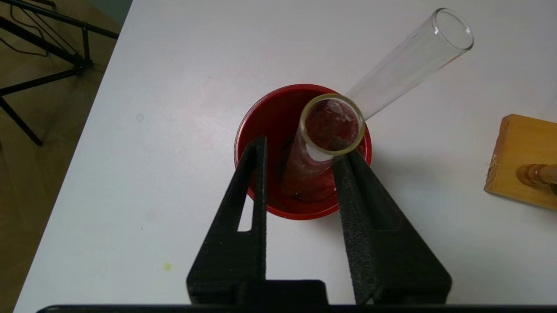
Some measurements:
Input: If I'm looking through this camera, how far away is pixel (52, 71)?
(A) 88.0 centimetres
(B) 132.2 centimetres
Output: B
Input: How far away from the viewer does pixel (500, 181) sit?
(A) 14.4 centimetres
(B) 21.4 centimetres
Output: B
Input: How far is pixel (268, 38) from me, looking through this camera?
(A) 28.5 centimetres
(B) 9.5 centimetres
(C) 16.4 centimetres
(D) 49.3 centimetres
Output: A
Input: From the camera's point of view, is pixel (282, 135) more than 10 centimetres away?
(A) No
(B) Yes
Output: B
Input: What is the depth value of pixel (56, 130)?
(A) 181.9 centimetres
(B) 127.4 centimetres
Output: B
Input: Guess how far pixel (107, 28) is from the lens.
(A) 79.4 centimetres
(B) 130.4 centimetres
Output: B
